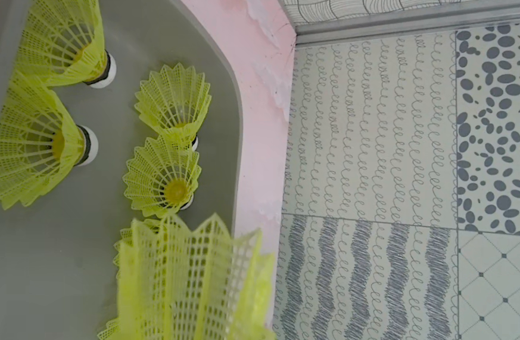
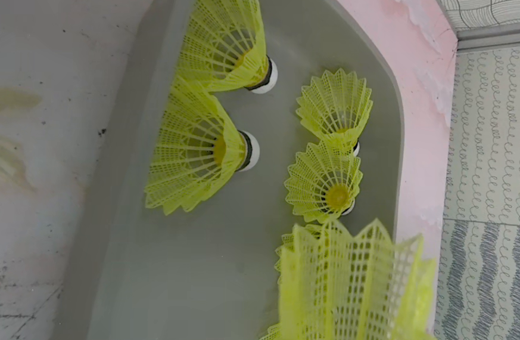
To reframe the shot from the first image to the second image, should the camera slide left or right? Left.
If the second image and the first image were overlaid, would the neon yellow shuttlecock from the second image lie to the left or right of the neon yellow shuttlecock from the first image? Right.
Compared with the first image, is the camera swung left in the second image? Yes.
